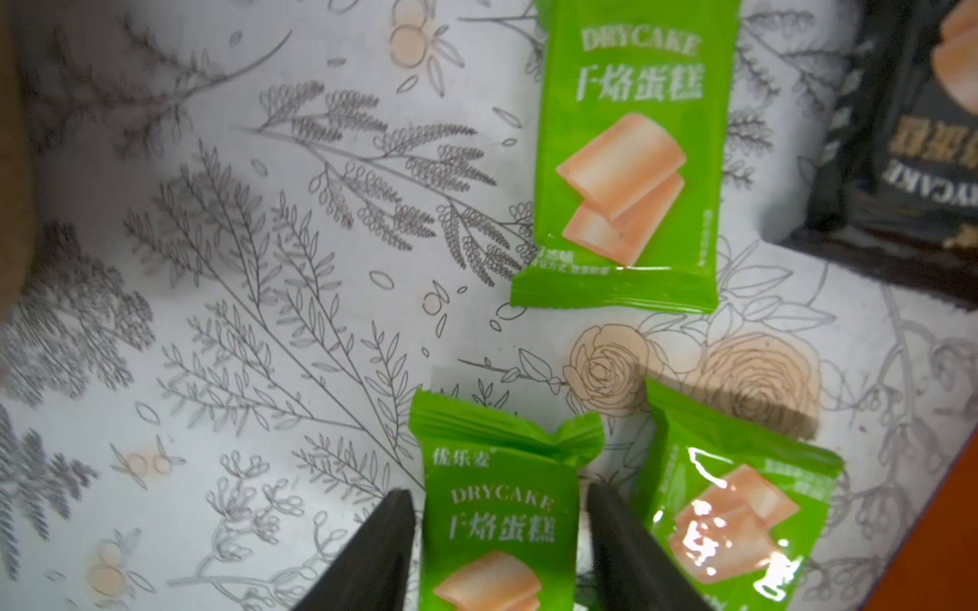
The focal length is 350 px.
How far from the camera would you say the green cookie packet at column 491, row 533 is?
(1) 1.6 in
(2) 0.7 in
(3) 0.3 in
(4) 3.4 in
4
